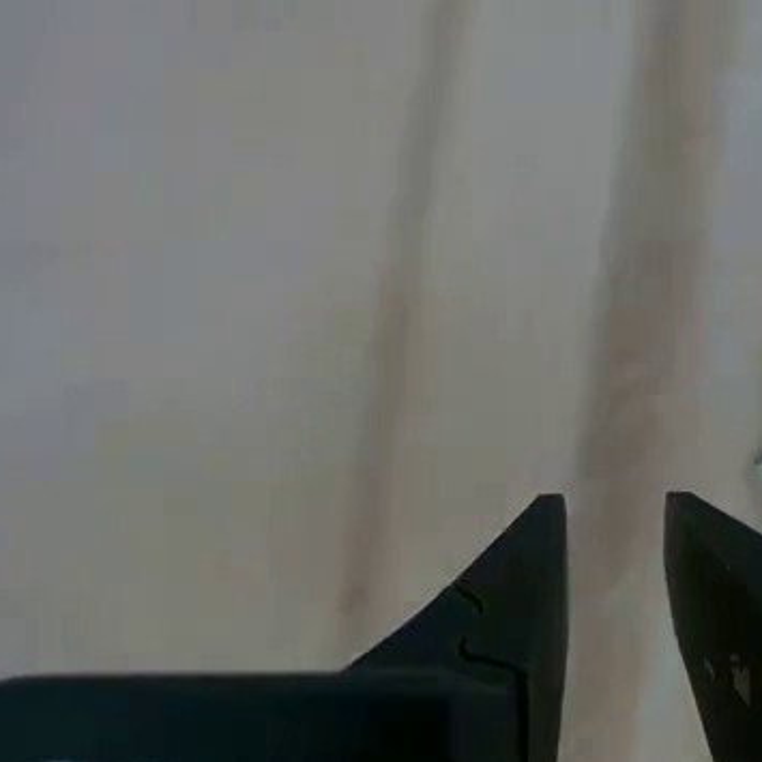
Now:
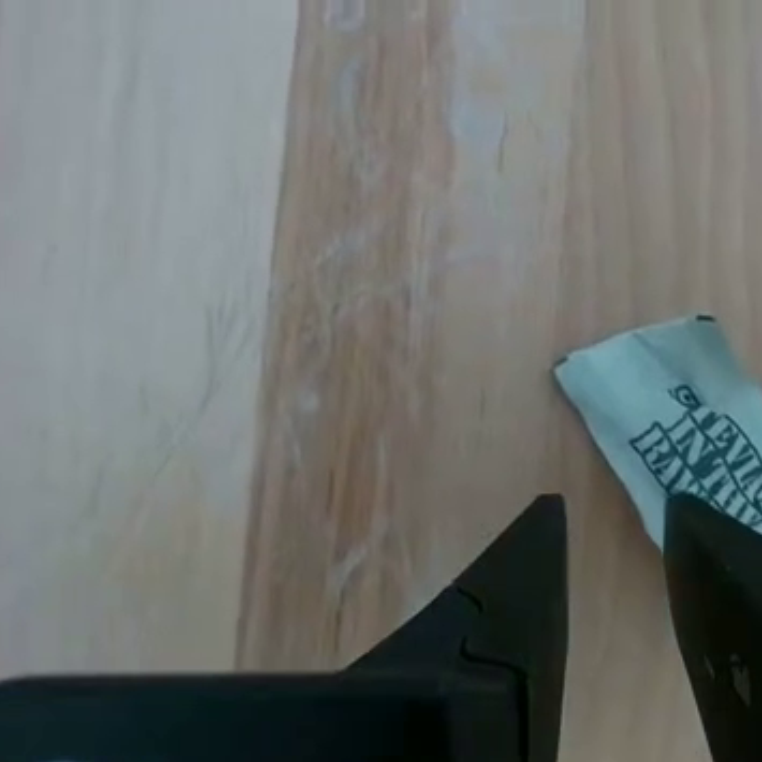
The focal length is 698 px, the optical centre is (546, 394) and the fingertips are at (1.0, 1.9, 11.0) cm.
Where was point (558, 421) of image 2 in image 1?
[755, 502]
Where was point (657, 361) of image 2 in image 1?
out of view
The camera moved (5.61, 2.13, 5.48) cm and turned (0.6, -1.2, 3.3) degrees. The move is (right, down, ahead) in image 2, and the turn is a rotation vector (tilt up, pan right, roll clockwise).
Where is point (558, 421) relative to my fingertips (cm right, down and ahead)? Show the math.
In image 1: (755, 502)
Lens distortion: small
Corrected for the turn = (755, 502) rotated by (-0.6, 1.2, -3.3) degrees = (778, 497)
Shift in x = 778 - 558 = 220 px
Pixels from centre = 778 - 546 = 232 px
Depth = (focal length * move right - pixels from centre * move ahead) / shift = (698 * 5.61 - 232 * 5.48) / 220 = (3915.78 - 1271.36) / 220 = 2644.42 / 220 = 12.0 cm
Right of the camera = (x - centre x) * depth / focal length = (558 - 546) * 12.0 / 698 = 0.2 cm
Down from the camera = (y - centre y) * depth / focal length = (421 - 394) * 12.0 / 698 = 0.5 cm
From the fingertips = (right, down, depth) - fingertips = (0.2, 0.5, 12.0) - (1.0, 1.9, 11.0) = (-0.8, -1.4, 1.0) cm
Between the fingers? maybe
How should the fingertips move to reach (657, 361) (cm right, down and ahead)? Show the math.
In image 1: out of view, so can't triangulate
Depth ≈ 12.1 cm
Right of the camera = (x - centre x) * depth / focal length = (657 - 546) * 12.1 / 698 = 1.9 cm
Down from the camera = (y - centre y) * depth / focal length = (361 - 394) * 12.1 / 698 = -0.6 cm
From the fingertips = (right, down, depth) - fingertips = (1.9, -0.6, 12.1) - (1.0, 1.9, 11.0) = (0.9, -2.5, 1.1) cm
Between the fingers? no
